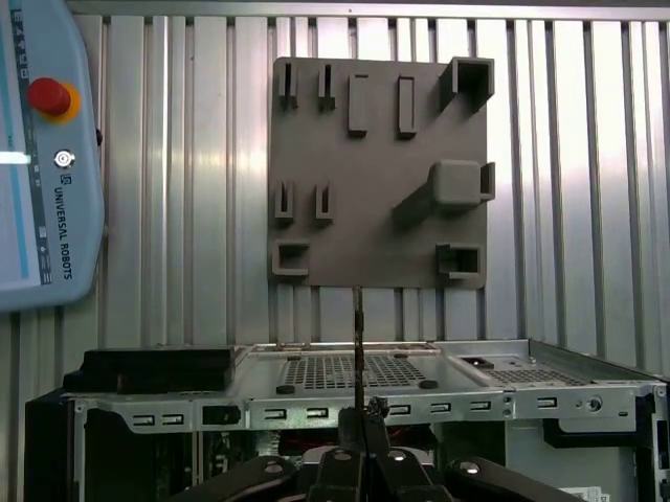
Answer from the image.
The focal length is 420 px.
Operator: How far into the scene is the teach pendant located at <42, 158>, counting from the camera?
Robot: Approx. 35.0 cm.
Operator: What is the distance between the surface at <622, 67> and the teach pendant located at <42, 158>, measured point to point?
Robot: Approx. 55.5 cm.
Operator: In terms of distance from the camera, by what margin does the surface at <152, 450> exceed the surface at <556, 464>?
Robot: Approx. 12.2 cm.
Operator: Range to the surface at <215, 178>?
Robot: Approx. 38.9 cm.
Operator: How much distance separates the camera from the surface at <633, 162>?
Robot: Approx. 40.7 cm.
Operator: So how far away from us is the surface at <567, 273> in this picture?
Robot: Approx. 39.9 cm.
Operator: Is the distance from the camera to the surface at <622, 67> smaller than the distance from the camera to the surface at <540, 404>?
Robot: Nope.
